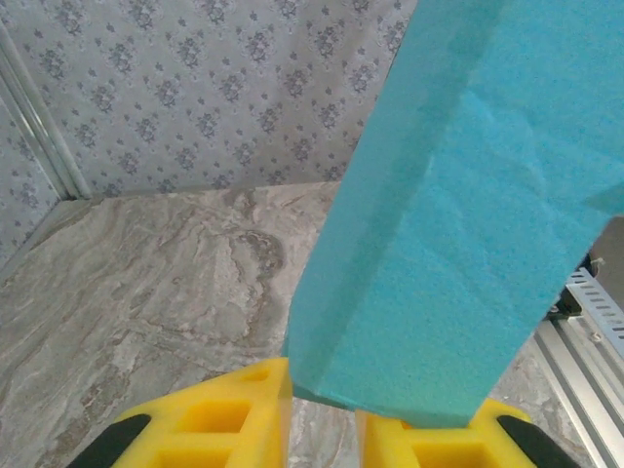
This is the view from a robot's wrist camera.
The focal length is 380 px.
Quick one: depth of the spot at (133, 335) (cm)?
47.3 centimetres
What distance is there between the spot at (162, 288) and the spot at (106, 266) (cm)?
11.2 centimetres
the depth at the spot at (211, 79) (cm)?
67.0 centimetres
